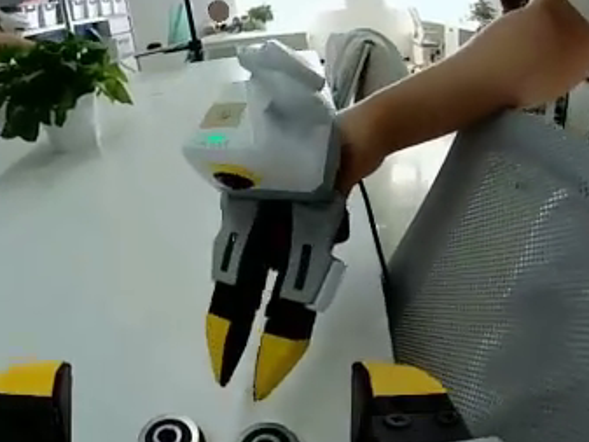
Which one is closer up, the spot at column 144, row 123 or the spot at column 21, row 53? the spot at column 21, row 53
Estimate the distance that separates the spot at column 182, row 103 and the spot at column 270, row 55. approximately 93.9 centimetres
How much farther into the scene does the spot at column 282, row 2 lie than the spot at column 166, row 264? approximately 446.0 centimetres
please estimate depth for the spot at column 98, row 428 approximately 21.6 centimetres
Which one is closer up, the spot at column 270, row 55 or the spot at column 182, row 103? the spot at column 270, row 55
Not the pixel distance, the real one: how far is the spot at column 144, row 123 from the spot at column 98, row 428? approximately 81.0 centimetres
